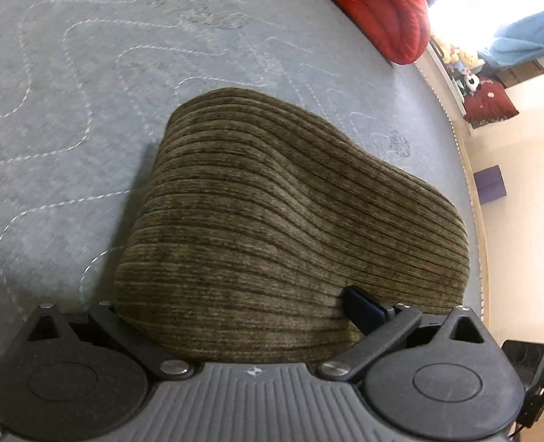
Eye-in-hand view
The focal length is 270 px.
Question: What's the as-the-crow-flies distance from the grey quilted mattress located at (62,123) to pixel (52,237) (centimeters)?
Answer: 7.0

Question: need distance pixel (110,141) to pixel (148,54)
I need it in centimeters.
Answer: 8.7

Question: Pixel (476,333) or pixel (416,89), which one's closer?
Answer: pixel (476,333)

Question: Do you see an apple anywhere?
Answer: No

